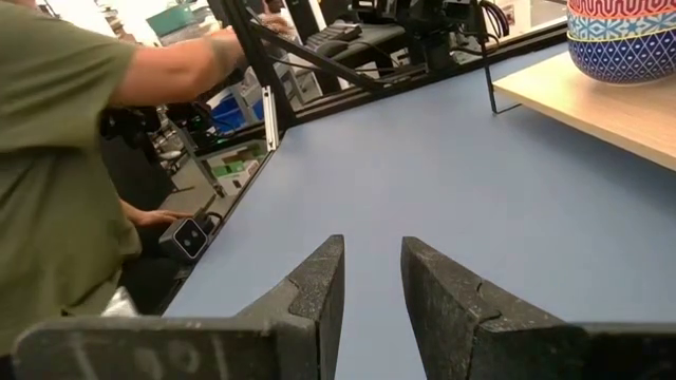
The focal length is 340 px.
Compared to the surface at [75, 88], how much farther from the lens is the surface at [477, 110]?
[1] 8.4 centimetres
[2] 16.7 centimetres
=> 1
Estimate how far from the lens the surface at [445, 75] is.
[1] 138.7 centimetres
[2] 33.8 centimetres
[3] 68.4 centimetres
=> 3
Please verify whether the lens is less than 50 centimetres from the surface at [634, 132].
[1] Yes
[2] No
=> 1
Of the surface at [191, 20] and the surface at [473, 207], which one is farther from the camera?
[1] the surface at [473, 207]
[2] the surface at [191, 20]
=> 2
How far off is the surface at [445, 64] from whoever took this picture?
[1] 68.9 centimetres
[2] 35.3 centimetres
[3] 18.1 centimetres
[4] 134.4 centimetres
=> 1
